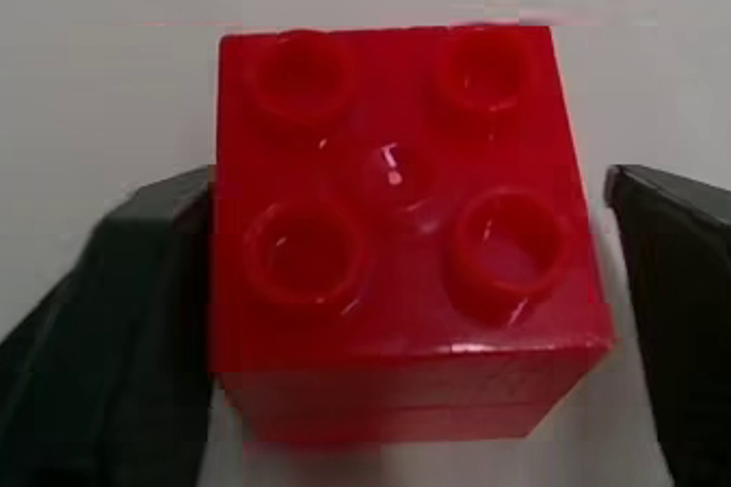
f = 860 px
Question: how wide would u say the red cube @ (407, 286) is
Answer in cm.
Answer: 3.4 cm

